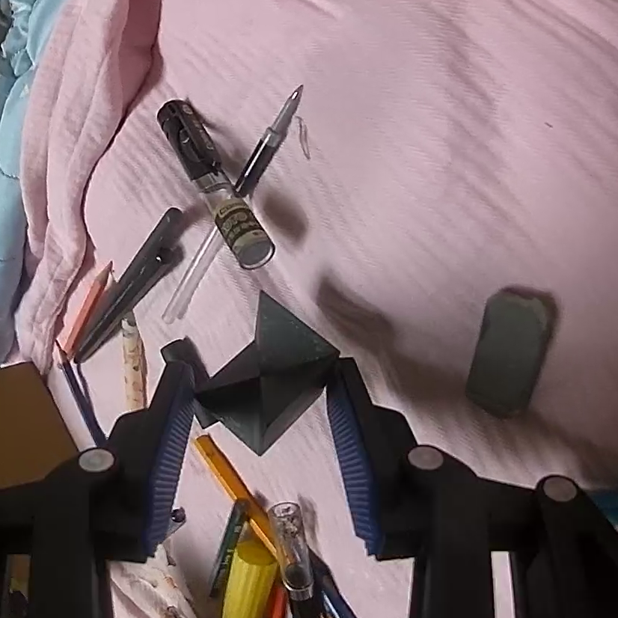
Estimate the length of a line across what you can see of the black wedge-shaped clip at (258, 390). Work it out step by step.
Real span ≈ 3.5 cm
Endpoints: (232, 432), (304, 322)
Span in pixels = sqrt((304 - 232)^2 + (432 - 322)^2) = 131 px
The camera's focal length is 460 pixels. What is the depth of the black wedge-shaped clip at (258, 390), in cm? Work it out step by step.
Depth = focal length * real span / span in pixels = 460 * 3.5 / 131 = 12.3 cm
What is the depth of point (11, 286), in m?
0.295
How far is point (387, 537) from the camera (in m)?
0.066
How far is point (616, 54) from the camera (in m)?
0.065
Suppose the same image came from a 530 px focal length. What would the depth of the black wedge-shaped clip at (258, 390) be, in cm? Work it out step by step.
Depth = focal length * real span / span in pixels = 530 * 3.5 / 131 = 14.2 cm
